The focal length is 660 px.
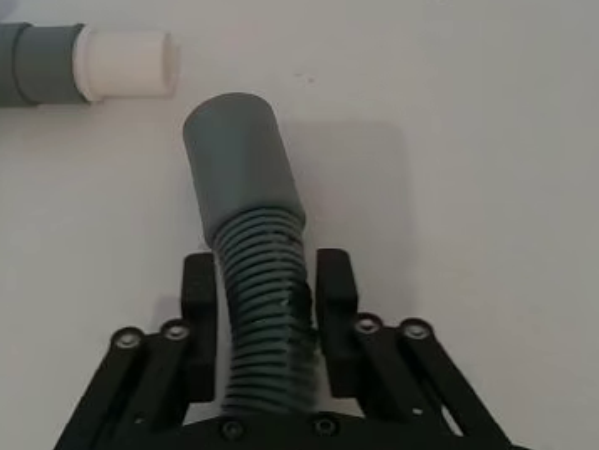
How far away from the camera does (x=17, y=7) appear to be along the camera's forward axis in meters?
0.216

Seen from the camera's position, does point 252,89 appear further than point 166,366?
Yes

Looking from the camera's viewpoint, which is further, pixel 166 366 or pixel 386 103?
pixel 386 103

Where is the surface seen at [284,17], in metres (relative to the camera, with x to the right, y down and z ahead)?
(-0.005, -0.065, 0.206)

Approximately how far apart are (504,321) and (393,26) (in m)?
0.094

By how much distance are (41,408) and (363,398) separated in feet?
0.259

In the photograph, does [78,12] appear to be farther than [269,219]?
Yes

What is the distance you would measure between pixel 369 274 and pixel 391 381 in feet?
0.115

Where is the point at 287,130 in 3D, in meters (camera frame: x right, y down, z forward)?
(-0.004, -0.027, 0.188)

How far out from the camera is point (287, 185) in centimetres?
17.4

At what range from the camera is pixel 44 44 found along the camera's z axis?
0.179 metres

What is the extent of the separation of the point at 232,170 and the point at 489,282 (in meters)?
0.070

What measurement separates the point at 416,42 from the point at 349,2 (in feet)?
0.085

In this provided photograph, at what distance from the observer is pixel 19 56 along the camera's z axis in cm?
17.9

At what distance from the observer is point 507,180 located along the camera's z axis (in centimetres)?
17.8

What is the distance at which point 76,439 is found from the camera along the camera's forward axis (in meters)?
0.123

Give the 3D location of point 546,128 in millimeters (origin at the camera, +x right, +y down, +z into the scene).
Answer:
(66, -26, 183)

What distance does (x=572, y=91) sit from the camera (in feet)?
0.616

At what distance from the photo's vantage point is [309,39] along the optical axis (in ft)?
0.661

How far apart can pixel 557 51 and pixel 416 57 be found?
0.130 ft

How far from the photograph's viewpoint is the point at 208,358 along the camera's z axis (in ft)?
0.481
